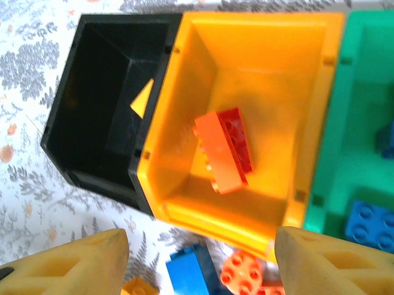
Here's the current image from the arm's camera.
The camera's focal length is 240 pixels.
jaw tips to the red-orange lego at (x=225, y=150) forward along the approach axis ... 10 centimeters
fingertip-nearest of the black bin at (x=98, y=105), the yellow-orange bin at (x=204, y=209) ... the yellow-orange bin
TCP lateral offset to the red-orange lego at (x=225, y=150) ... 2 centimeters to the right
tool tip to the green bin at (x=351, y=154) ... 17 centimeters
